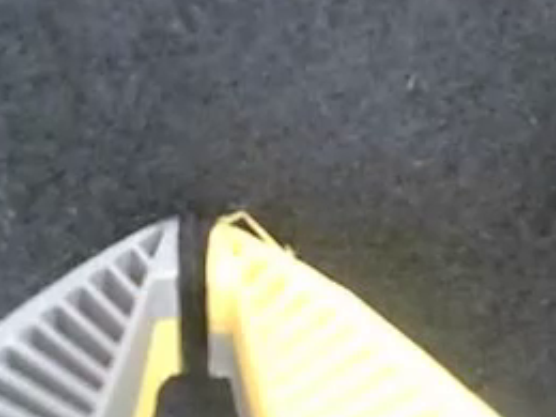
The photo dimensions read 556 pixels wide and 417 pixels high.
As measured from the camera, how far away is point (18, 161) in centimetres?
10.7

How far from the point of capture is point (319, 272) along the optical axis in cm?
11.5

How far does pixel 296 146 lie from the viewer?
4.25 inches

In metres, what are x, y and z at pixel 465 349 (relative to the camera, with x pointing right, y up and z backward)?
(0.023, -0.017, -0.124)

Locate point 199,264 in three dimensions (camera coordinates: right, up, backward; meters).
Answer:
(-0.009, -0.007, -0.117)

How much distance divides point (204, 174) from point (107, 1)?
23 mm

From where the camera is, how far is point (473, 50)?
10.3 centimetres

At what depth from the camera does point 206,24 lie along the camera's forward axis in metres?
0.10

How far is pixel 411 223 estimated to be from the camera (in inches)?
4.49

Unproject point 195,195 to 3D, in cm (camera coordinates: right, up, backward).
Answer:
(-0.9, 0.1, -11.1)

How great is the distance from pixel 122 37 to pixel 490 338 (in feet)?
0.19

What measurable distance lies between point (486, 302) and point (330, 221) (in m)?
0.02

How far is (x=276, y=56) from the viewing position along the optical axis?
10.2 centimetres

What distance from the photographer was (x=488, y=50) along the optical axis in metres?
0.10

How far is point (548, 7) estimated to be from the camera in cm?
10.1

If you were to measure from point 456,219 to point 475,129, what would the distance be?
0.46 inches
